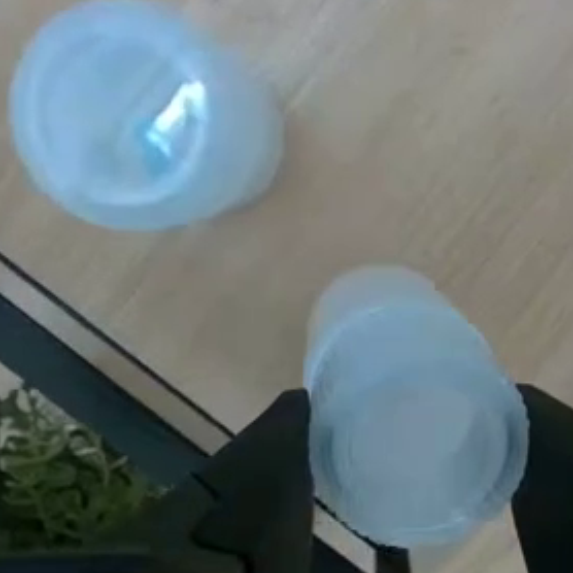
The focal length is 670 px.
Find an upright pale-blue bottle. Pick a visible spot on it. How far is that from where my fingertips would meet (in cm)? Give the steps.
Where the fingertips would meet: at (404, 423), depth: about 11.0 cm
Upright pale-blue bottle: at (413, 413), depth: about 8.8 cm
Ahead = object depth - fingertip depth = 8.8 - 11.0 = -2.2 cm
Right of the fingertips: about -0.1 cm
Down from the fingertips: about -0.5 cm
Distance = sqrt(ahead^2 + right^2 + down^2) = sqrt((-2.2)^2 + (-0.1)^2 + (-0.5)^2) = 2.3 cm
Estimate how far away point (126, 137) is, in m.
0.09
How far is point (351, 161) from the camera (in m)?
0.15
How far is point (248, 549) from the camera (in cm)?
6.1
